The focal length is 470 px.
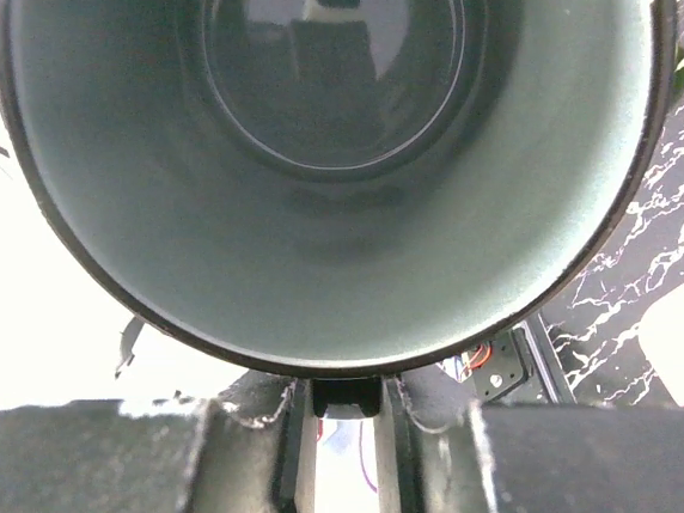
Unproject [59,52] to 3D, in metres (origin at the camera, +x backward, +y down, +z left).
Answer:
(-0.076, -0.033, 0.046)

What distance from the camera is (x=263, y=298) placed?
0.094 meters

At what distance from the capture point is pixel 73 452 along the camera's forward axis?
0.107 feet

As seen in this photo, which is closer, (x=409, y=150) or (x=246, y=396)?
(x=246, y=396)

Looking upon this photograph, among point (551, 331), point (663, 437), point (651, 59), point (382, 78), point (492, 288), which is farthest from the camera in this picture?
point (551, 331)

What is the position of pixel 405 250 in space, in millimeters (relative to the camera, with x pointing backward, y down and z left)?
(-111, -1, -15)

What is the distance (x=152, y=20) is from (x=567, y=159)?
0.091 meters

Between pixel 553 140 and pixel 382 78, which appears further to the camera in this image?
pixel 382 78

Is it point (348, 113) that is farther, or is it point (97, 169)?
point (348, 113)

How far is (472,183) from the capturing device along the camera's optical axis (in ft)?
0.361

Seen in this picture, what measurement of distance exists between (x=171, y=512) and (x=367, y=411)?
0.073 m

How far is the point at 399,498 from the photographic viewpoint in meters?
0.061

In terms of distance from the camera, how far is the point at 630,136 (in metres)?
0.073

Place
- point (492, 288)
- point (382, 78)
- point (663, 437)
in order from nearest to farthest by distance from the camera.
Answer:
point (663, 437) → point (492, 288) → point (382, 78)

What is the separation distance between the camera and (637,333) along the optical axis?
0.435m

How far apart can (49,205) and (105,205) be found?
1.2 cm

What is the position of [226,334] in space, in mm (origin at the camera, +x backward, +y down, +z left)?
(-82, 14, 20)

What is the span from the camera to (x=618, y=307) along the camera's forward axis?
0.464 m

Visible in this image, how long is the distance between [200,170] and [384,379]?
63mm

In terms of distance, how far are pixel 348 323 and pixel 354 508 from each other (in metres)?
0.681

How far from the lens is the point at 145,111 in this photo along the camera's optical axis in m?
0.099

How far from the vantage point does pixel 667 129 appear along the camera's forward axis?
512 millimetres
